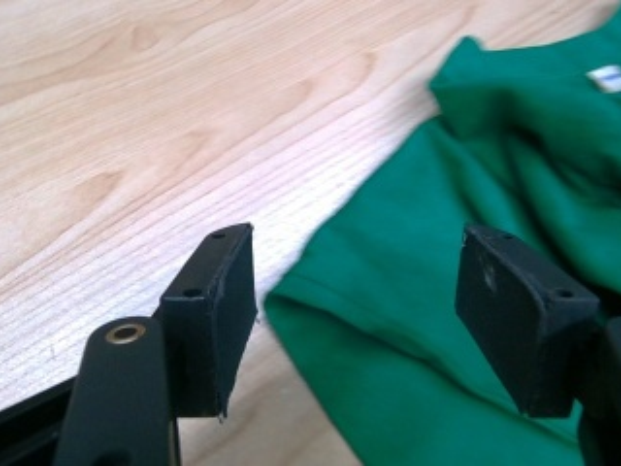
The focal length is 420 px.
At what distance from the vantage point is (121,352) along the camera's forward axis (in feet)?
0.204

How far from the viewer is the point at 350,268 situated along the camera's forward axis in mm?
135

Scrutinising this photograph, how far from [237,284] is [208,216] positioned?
0.063 metres

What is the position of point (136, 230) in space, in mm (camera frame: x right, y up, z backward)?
(-58, 1, -140)

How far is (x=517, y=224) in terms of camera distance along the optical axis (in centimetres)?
14.0

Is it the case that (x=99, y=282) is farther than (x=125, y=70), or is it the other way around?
(x=125, y=70)

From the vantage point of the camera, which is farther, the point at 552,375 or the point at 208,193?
the point at 208,193

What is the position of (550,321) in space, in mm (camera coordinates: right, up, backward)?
(38, -14, -66)

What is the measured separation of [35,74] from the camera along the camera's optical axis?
0.540ft

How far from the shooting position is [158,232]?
0.140 meters

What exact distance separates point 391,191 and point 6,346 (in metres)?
0.129

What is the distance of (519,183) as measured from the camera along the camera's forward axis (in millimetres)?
149

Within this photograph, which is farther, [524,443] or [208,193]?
[208,193]

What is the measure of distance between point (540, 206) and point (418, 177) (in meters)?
0.042

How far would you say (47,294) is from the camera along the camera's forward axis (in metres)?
0.129

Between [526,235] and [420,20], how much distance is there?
0.118 meters

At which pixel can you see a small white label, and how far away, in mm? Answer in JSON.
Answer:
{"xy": [610, 78], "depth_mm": 171}

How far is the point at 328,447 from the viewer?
116 millimetres
